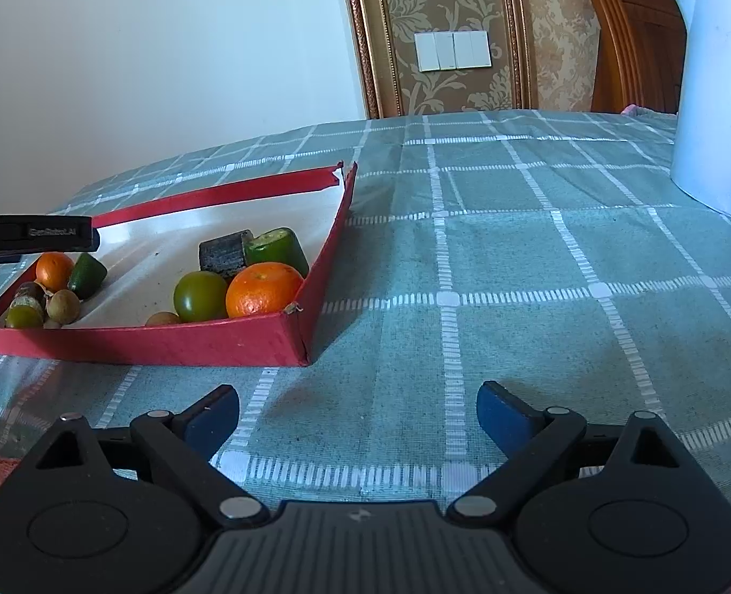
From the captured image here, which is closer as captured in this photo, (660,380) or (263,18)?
(660,380)

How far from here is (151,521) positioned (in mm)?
48

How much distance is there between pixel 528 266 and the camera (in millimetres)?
232

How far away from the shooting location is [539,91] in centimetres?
87.7

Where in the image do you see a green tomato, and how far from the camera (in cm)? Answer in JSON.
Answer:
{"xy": [199, 294], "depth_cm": 21.2}

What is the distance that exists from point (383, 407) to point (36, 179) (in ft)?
3.775

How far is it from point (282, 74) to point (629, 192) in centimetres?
77.9

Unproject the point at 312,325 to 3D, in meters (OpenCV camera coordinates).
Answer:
(-0.028, 0.015, 0.206)

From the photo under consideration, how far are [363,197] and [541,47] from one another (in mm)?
848

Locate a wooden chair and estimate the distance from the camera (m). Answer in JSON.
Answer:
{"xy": [630, 38], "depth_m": 0.696}

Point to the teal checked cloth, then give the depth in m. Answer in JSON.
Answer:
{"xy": [523, 285], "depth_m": 0.218}

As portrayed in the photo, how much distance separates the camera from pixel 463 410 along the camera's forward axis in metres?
0.159

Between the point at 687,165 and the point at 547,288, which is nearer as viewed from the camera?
the point at 547,288

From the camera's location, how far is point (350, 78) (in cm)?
83.3

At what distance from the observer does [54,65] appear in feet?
2.095

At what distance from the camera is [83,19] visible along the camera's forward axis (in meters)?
0.600

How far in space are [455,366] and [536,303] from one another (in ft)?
0.210

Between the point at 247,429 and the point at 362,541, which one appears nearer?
the point at 362,541

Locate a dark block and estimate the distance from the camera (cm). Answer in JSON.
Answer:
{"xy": [224, 253], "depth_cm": 23.7}

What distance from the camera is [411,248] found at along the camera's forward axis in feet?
0.877

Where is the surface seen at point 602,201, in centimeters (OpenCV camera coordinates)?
(20.0, -8.0, 28.9)
